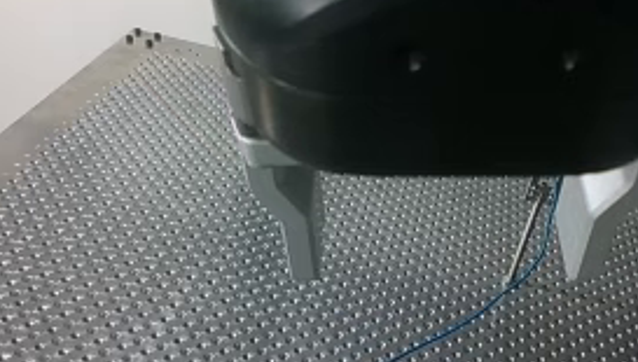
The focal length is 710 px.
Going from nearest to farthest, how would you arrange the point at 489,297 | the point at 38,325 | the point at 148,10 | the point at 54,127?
the point at 38,325 → the point at 489,297 → the point at 54,127 → the point at 148,10

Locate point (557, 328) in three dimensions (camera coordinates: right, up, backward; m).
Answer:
(0.236, -0.145, -0.678)

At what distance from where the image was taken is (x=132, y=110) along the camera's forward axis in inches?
36.61

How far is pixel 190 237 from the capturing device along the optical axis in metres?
0.734

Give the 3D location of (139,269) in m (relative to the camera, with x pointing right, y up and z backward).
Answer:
(-0.169, -0.084, -0.685)

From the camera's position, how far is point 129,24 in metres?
1.656

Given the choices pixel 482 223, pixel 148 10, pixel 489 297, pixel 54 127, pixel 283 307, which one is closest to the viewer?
pixel 283 307

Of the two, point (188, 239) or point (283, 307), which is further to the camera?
point (188, 239)

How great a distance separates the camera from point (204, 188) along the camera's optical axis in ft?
2.653

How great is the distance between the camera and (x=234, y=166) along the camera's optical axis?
2.796 ft

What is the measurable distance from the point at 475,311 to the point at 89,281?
1.194 feet

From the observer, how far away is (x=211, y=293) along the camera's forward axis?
66.9cm

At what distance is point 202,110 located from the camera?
95.3 cm

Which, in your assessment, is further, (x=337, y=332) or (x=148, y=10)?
(x=148, y=10)

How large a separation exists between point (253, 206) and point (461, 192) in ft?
0.851

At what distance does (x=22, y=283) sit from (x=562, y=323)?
1.665ft

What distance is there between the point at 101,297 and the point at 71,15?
46.94 inches

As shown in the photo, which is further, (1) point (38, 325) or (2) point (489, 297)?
(2) point (489, 297)

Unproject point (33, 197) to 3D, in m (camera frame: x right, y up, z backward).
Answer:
(-0.289, -0.018, -0.760)

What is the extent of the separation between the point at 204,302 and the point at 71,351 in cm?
11.9

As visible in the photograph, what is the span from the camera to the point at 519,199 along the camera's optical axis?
2.855ft

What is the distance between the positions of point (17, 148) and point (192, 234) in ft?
0.788

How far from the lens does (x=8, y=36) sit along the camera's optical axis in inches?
69.56
